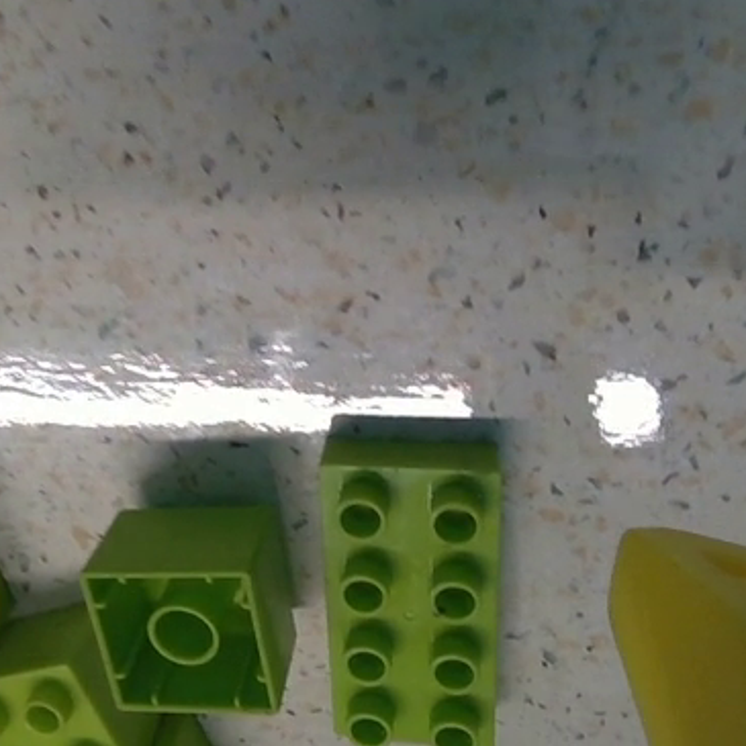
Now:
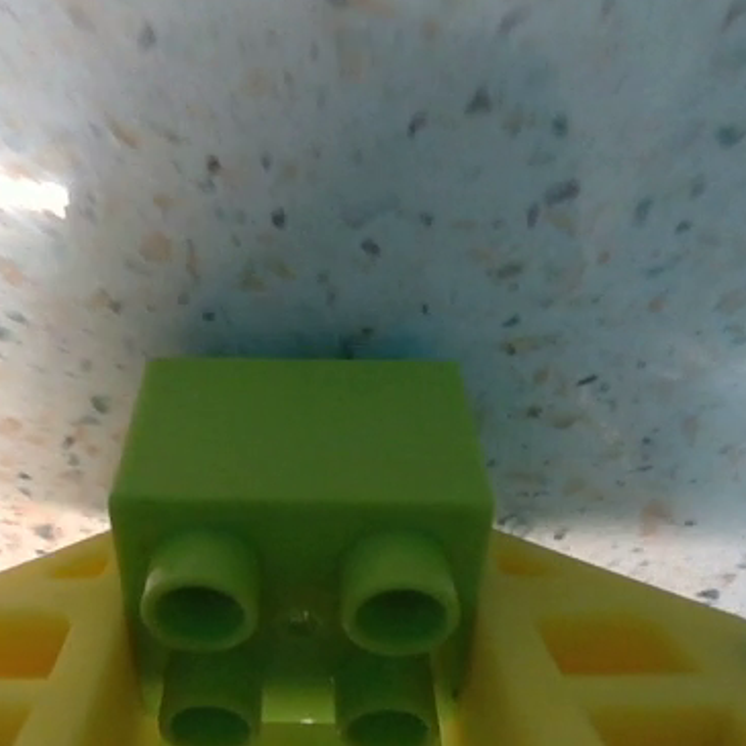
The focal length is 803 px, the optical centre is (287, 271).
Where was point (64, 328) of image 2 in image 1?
out of view
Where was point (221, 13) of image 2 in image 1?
out of view
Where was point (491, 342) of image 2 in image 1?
out of view
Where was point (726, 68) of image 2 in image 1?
out of view
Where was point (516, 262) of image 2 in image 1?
out of view
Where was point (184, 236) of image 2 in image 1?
out of view
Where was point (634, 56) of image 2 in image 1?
out of view
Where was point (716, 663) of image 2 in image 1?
on the gripper
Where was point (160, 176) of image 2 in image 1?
out of view
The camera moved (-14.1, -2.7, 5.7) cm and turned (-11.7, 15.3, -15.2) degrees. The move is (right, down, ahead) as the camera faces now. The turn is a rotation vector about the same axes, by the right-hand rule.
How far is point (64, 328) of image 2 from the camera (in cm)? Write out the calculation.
In image 1: out of view, so can't triangulate
Estimated depth ≈ 8.9 cm
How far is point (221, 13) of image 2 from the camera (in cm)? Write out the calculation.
In image 1: out of view, so can't triangulate
Estimated depth ≈ 7.2 cm
